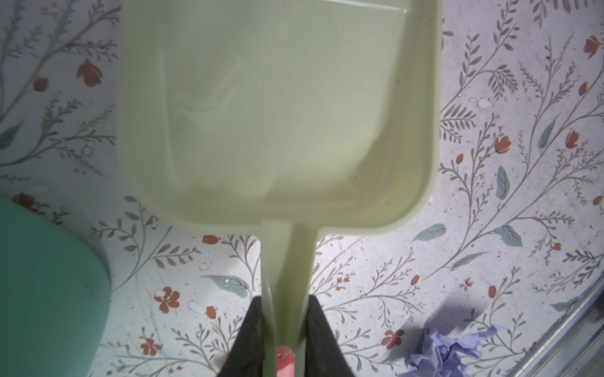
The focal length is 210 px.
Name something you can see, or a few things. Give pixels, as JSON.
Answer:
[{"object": "pale green dustpan", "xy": [278, 107]}]

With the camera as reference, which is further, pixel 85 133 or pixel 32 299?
pixel 85 133

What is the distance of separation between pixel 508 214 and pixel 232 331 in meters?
0.22

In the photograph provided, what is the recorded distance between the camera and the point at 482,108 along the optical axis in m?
0.14

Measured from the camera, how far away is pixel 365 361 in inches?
6.59

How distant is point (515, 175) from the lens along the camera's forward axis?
0.15 m

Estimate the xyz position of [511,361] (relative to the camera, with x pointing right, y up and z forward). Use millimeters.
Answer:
(200, -142, 185)

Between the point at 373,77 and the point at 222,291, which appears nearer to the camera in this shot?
the point at 373,77

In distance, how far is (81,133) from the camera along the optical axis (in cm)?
11.6

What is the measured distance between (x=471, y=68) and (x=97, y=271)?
0.25 m

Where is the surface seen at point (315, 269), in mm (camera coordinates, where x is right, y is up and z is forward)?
(22, -54, 147)

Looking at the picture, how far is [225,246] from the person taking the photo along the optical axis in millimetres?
137

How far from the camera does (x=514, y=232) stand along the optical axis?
161mm

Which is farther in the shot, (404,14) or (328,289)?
(328,289)

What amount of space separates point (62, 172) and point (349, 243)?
178 mm

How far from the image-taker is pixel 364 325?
16.1cm

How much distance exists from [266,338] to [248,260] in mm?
68

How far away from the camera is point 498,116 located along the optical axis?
0.467 ft
